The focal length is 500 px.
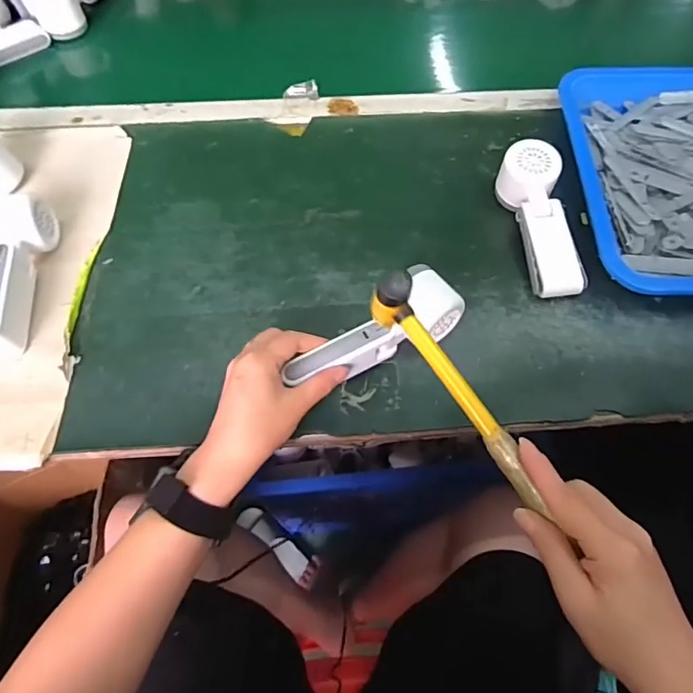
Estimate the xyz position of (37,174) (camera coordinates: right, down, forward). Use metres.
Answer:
(-0.343, -0.193, 0.583)

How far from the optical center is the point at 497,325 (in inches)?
18.38

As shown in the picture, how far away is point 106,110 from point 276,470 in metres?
0.554

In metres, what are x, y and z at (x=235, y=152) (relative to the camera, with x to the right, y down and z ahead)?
(-0.130, -0.231, 0.602)

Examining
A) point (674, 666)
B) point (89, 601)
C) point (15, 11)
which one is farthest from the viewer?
point (15, 11)

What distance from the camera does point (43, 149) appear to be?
0.604 meters

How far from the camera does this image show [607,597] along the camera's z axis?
0.270 meters

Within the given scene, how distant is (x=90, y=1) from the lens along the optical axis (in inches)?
29.72

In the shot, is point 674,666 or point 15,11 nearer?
point 674,666

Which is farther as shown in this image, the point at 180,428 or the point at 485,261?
the point at 485,261

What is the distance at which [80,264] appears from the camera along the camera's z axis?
0.525m

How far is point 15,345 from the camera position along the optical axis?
0.468 meters

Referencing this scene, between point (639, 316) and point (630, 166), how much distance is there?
0.181 m

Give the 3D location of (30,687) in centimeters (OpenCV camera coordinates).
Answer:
(-18.2, 19.7, 30.9)

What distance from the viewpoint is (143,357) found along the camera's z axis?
47.8 cm

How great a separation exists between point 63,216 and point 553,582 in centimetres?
57.0

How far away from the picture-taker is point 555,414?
42.3 cm

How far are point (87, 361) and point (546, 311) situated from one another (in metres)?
0.431

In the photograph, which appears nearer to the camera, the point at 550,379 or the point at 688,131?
the point at 550,379

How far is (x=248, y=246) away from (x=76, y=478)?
0.722 metres

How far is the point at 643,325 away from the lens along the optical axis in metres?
0.464

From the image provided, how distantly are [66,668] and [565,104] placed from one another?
26.83 inches

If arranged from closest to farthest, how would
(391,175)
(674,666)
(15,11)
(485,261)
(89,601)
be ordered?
(674,666)
(89,601)
(485,261)
(391,175)
(15,11)
